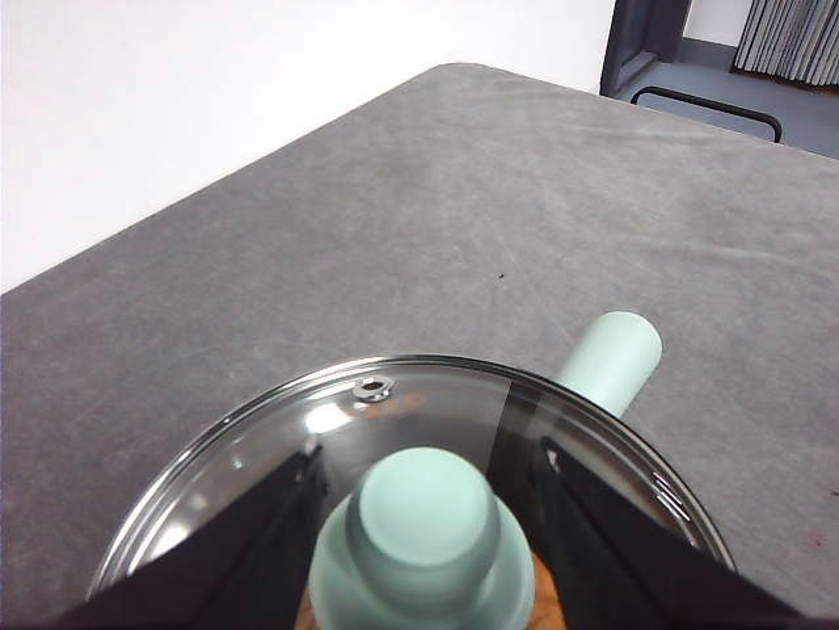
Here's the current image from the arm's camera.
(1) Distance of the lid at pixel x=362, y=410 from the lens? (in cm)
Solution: 19.3
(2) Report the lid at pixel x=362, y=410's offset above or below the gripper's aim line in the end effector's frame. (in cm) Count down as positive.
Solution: 2.5
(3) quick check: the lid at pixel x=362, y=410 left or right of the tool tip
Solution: left
